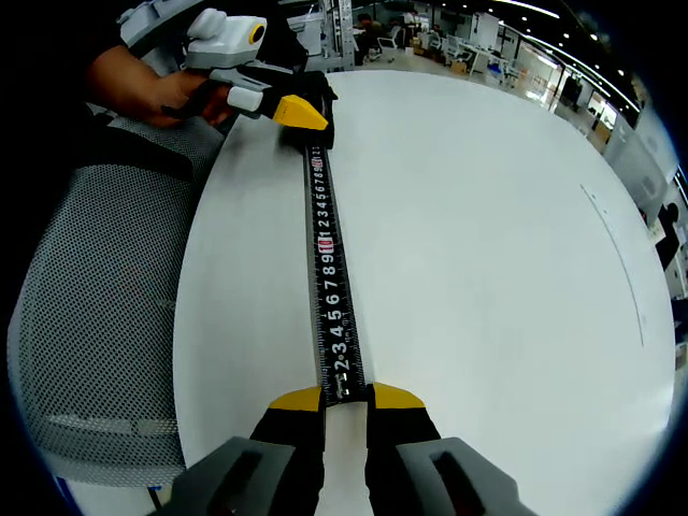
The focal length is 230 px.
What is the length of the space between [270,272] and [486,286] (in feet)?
0.529

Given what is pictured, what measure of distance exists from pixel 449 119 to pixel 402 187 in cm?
18.0

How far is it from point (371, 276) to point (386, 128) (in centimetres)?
19.5

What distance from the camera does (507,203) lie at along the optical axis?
0.179 metres

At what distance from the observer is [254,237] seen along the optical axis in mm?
175

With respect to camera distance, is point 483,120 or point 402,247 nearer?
point 402,247

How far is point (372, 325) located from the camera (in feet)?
0.464

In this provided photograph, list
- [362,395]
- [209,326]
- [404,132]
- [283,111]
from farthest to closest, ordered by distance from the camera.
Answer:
[404,132] > [283,111] > [209,326] > [362,395]

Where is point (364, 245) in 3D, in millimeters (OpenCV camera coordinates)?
(14, -20, 166)

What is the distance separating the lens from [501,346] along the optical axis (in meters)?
0.128

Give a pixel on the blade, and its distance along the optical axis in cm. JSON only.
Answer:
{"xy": [328, 259], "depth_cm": 14.4}

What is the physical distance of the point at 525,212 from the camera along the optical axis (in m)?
0.174

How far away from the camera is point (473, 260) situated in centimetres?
15.6

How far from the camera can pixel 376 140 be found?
222 mm

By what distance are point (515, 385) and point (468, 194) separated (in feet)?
0.557

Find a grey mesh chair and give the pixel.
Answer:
[98,312]

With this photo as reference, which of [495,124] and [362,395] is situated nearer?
[362,395]

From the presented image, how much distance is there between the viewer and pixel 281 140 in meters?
0.234

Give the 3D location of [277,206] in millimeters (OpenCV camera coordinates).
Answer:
(-60, -58, 187)
